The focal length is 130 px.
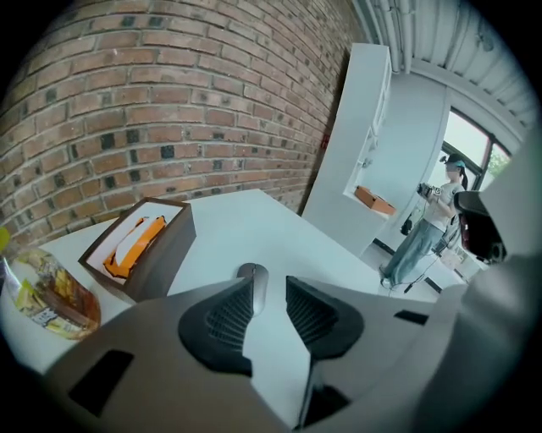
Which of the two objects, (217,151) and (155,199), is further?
(217,151)

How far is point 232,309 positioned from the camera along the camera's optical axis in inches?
3.03

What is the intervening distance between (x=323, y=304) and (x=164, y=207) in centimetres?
31.8

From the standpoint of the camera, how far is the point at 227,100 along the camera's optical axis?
33.6 cm

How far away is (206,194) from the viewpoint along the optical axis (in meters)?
0.49

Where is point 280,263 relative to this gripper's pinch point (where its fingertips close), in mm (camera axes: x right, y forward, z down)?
(17, 178, 58)

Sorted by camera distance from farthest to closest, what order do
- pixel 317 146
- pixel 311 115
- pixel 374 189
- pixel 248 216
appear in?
pixel 374 189, pixel 317 146, pixel 311 115, pixel 248 216

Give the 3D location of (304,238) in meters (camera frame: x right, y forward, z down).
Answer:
(0.106, 0.380, 0.067)

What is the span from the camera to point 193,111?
11.50 inches

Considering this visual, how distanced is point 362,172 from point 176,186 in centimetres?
191.8

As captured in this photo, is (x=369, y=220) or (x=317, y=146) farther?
(x=317, y=146)

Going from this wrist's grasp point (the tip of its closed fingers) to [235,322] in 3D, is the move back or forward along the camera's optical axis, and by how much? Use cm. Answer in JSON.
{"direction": "back", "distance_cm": 3.0}

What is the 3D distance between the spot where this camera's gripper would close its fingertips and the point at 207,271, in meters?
0.19

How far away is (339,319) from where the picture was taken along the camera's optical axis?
4.8 centimetres

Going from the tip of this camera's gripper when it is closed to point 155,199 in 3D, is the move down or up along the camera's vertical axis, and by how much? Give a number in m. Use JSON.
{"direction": "up", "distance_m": 0.092}

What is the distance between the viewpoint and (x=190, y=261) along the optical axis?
0.24 metres

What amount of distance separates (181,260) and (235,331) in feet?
0.70

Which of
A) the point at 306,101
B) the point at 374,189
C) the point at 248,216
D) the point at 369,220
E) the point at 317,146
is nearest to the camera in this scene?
the point at 248,216

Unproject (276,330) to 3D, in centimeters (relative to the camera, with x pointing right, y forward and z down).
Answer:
(1.1, 16.8, 18.8)

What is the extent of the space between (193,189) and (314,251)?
47.3 cm

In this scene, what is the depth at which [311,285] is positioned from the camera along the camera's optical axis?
91mm

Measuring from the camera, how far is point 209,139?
383mm

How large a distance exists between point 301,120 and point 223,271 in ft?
2.62

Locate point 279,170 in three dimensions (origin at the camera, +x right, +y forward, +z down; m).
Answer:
(0.054, 0.721, -0.269)

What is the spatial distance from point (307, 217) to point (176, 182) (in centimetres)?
100.6

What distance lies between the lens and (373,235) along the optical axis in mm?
753

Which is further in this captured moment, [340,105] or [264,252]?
[340,105]
